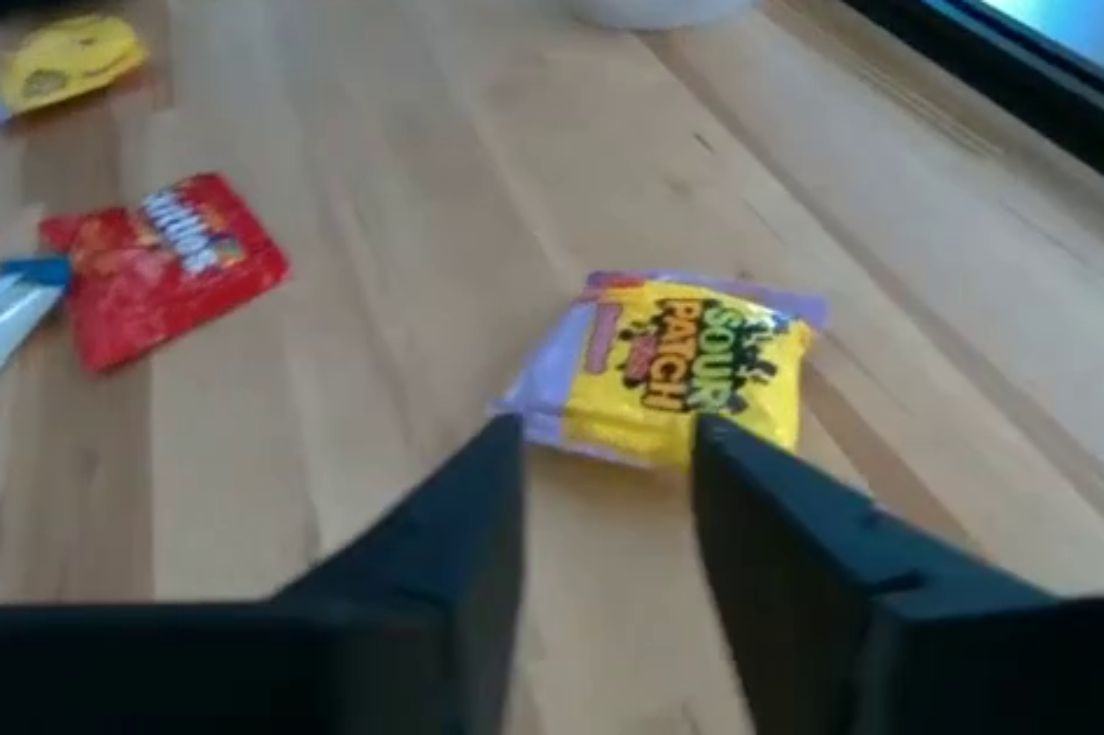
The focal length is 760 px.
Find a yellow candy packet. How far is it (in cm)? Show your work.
Position in the image: (673, 365)
Endpoints: (540, 347), (802, 394)
Apparent span = √((802 - 540)² + (394 - 347)²) = 266 px
True span ≈ 6.9 cm
Distance = focal length × true span / apparent span = 760 × 6.9 / 266 = 19.7 cm
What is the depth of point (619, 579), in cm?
18.2
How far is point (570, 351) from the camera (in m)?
0.21
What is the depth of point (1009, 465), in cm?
19.1
